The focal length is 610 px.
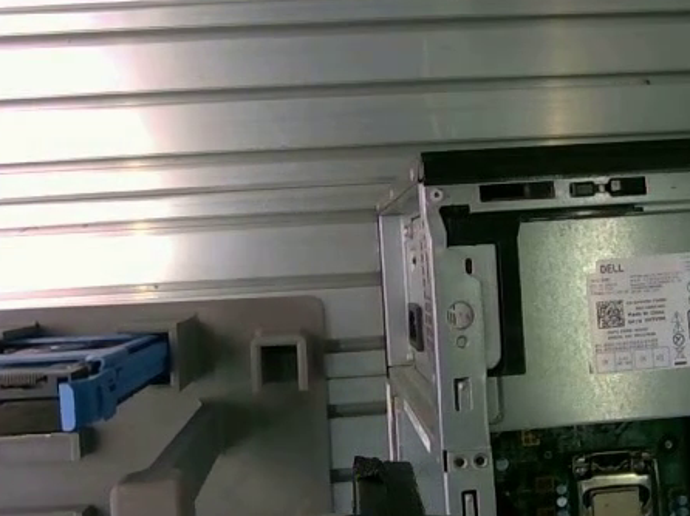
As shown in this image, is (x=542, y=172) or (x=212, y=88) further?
(x=212, y=88)

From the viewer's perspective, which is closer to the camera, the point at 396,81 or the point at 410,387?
the point at 410,387

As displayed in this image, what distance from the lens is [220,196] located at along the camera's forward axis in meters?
0.376

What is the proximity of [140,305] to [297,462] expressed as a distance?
0.440ft

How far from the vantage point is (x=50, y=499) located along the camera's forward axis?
0.361 meters

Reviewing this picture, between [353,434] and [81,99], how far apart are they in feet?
0.872

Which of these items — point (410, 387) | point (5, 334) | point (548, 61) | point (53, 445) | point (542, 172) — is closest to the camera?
point (542, 172)

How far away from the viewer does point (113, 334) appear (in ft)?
1.183

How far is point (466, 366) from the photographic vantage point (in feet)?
0.679

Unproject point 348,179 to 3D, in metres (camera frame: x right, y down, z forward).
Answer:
(0.002, -0.049, 0.379)

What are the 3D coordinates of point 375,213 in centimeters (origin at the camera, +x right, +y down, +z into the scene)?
(1.9, -2.7, 38.0)

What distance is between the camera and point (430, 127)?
382 mm

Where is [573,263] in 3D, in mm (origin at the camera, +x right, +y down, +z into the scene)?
(84, 2, 223)

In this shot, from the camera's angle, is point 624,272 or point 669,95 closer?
point 624,272

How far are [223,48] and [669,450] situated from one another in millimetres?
366

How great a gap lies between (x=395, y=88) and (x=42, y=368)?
256 mm

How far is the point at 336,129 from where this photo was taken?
0.379 m

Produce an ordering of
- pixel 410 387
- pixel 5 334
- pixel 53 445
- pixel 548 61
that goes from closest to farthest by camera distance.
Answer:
pixel 410 387 → pixel 5 334 → pixel 53 445 → pixel 548 61

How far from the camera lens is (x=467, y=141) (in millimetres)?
382

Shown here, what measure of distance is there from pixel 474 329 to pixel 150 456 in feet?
0.794

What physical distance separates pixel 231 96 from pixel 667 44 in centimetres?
28.2

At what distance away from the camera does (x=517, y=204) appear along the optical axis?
213 mm

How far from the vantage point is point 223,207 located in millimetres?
376
